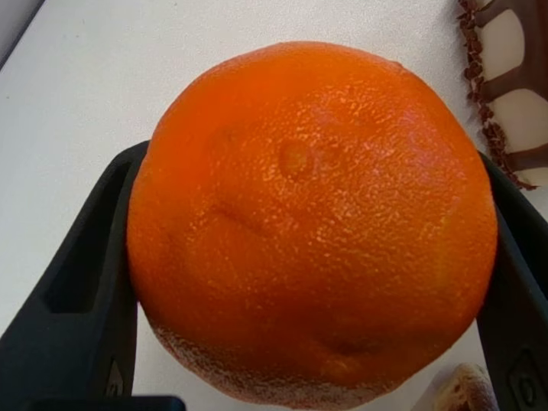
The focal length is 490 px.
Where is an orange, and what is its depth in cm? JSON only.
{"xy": [312, 226], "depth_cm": 7.1}
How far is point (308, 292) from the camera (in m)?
0.072
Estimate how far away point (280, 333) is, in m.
0.075
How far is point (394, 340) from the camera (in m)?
0.076
